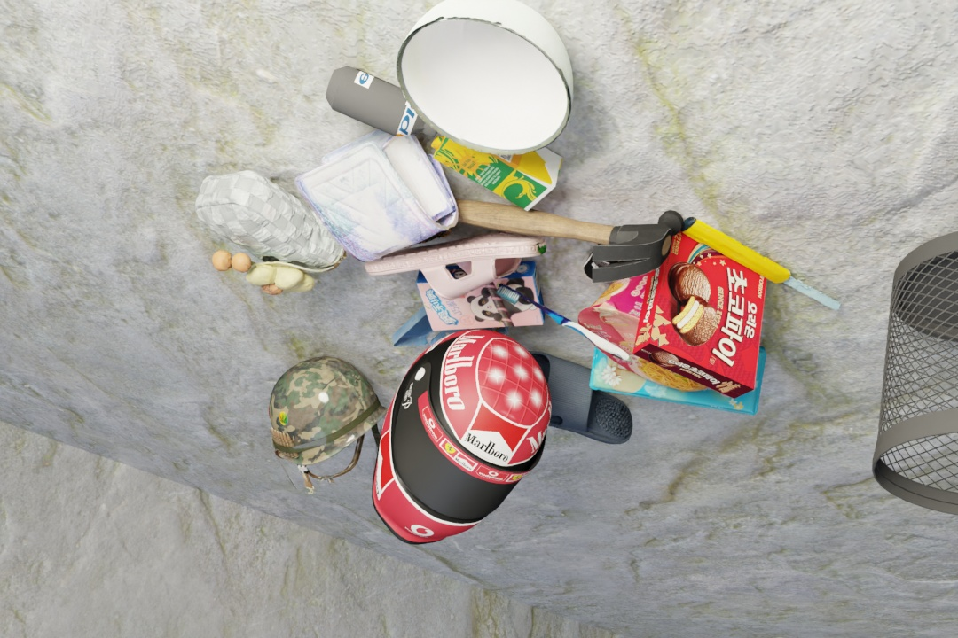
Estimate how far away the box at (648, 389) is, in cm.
113.8
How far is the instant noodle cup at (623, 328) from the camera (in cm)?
99.2
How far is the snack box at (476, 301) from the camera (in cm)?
105.6
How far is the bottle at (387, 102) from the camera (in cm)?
80.2
